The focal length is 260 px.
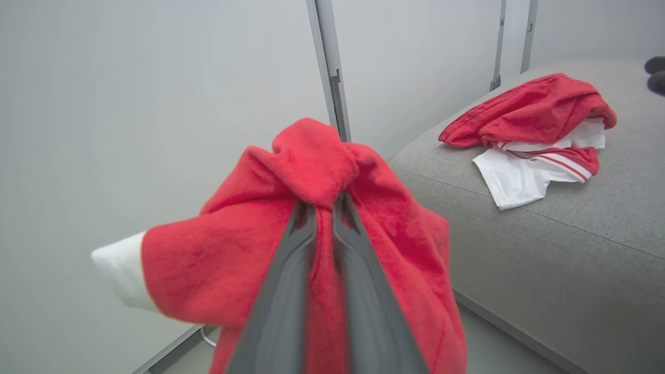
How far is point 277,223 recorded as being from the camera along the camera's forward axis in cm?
10.7

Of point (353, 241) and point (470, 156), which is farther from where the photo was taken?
point (470, 156)

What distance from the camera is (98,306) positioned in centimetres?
47.5

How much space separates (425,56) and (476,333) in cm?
88.0

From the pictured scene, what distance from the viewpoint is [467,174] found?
0.45 meters

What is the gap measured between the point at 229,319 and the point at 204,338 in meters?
0.72

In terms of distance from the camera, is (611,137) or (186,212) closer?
(611,137)

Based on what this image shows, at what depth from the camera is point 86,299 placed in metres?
0.46

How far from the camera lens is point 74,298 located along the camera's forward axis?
446mm

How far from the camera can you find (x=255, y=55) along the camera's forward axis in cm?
53.3

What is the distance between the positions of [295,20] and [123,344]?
79.5 cm

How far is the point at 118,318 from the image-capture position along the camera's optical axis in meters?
0.51

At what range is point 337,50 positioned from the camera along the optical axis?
672 millimetres

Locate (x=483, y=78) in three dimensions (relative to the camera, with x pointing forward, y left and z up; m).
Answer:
(1.304, -0.779, 0.560)

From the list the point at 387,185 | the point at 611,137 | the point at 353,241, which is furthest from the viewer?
the point at 611,137

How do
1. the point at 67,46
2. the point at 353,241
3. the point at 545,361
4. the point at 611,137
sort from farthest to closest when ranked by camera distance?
the point at 545,361, the point at 611,137, the point at 67,46, the point at 353,241

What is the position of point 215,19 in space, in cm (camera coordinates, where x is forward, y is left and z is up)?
(46.5, 21.9, 31.4)

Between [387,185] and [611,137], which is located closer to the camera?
[387,185]

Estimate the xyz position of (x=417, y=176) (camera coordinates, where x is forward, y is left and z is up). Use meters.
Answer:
(0.507, -0.167, 0.022)

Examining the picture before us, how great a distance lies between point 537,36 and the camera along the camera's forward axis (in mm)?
1192

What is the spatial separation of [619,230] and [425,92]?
2.710ft

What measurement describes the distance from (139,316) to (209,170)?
340 mm

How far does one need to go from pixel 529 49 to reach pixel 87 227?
1833 millimetres
